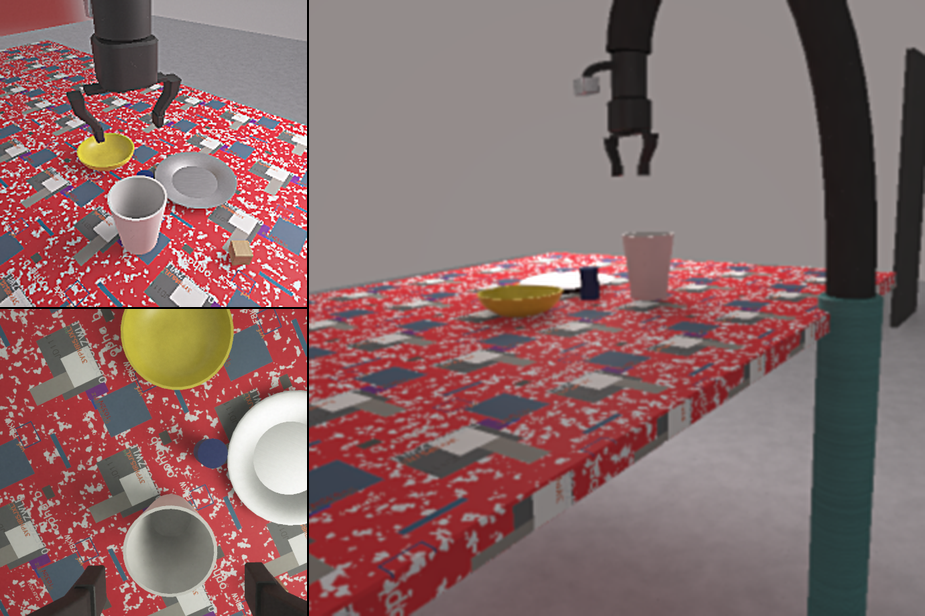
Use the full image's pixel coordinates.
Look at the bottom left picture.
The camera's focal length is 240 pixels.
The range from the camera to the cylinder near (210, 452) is 0.26 meters.
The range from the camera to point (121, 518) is 0.33 meters.
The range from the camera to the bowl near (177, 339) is 0.30 meters.
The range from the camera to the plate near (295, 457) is 0.30 meters.
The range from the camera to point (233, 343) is 0.30 meters.
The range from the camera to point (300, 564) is 0.32 meters.
